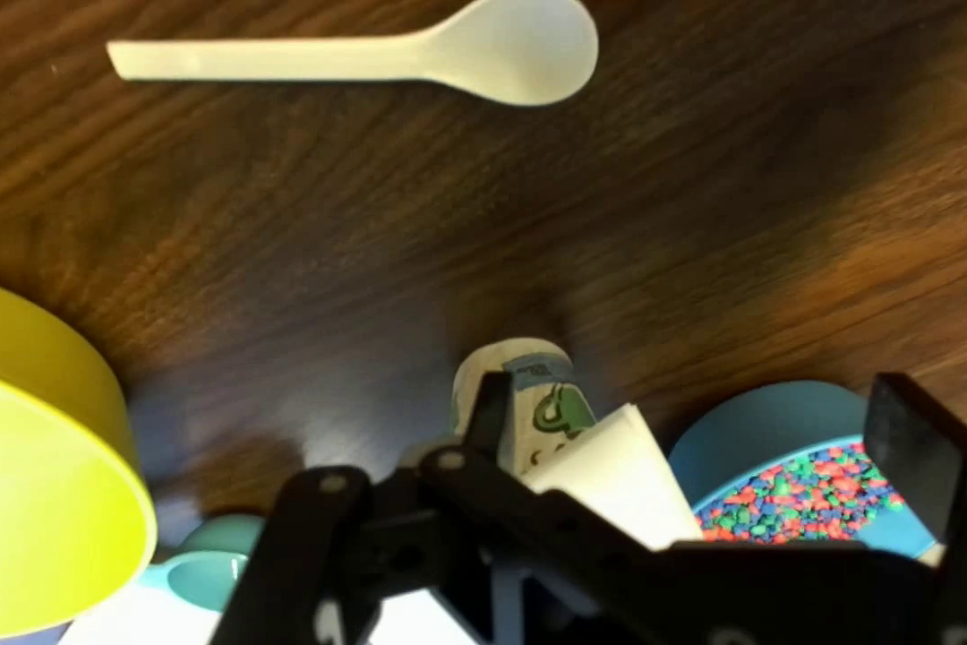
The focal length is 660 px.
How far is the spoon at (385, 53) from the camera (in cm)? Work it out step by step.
Physical size ≈ 14.8 cm
Opposite edges: (107, 53), (598, 53)
Size in pixels = 598 − 107 = 491 px
Depth = focal length × physical size / size in pixels = 660 × 14.8 / 491 = 19.9 cm
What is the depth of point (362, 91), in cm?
21.7
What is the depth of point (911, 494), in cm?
14.1
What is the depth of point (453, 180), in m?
0.244
